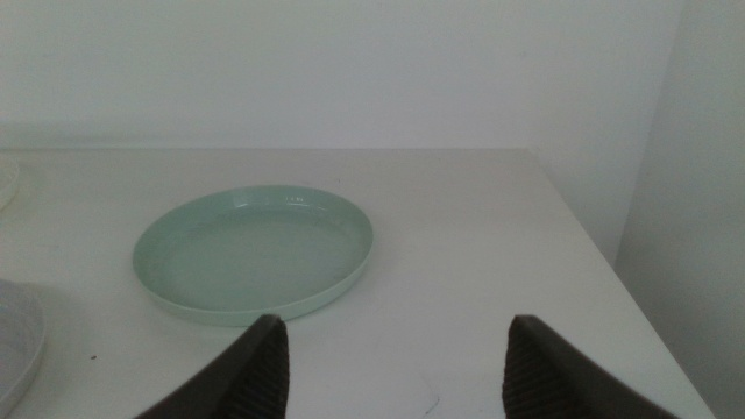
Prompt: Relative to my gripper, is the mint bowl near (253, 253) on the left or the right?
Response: That's left.

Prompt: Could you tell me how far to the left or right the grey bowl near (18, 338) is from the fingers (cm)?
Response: That's 24.4 centimetres left.

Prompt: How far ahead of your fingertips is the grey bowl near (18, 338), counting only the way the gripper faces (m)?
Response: 0.199 metres from the fingertips.

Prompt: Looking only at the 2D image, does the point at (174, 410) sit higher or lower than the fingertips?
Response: The point at (174, 410) is lower in the 2D image.

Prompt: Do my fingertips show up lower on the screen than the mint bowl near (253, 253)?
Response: Yes.

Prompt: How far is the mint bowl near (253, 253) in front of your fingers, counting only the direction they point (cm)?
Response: 30.4 centimetres or so.

